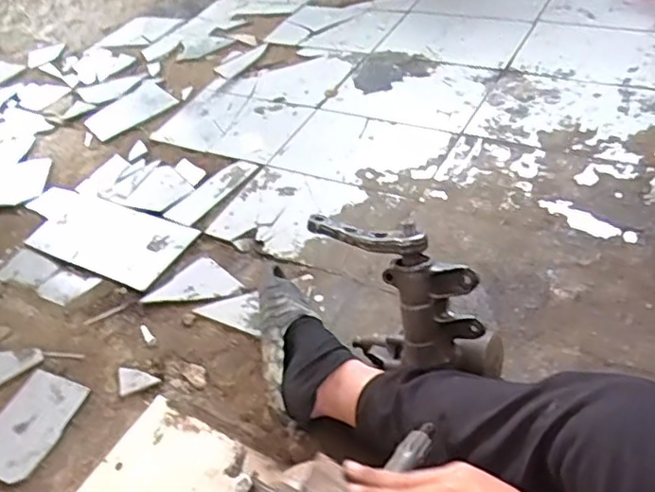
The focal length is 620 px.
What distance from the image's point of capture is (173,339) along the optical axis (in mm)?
1125

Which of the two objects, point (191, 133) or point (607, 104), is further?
point (191, 133)

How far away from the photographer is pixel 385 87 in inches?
61.74

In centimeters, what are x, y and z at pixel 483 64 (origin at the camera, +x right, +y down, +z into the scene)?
(39.3, -45.8, 155.7)

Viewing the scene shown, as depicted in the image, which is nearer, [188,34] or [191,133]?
[191,133]

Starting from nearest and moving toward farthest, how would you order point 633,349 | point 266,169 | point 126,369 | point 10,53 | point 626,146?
point 633,349 < point 126,369 < point 626,146 < point 266,169 < point 10,53

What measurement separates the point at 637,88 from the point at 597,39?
0.683 feet

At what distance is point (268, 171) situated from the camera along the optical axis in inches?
55.32

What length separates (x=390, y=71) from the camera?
5.248 feet

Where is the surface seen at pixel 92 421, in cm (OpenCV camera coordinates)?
(-39.4, 29.4, 103.1)

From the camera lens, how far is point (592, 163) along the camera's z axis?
1.257 metres

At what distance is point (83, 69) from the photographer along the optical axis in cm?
180.3

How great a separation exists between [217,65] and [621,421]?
1478 millimetres

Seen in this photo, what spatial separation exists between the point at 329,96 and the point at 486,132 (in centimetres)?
41.7

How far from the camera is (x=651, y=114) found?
51.68 inches

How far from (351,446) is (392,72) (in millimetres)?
1037

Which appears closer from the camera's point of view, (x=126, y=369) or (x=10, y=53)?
(x=126, y=369)

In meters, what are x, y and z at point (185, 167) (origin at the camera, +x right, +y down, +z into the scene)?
(-0.331, -0.183, 1.442)

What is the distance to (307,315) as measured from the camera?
0.986 metres

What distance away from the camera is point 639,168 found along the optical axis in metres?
1.215

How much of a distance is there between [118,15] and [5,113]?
0.534m

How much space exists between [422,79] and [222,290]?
77.7 cm

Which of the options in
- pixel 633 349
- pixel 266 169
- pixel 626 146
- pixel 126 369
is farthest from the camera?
pixel 266 169
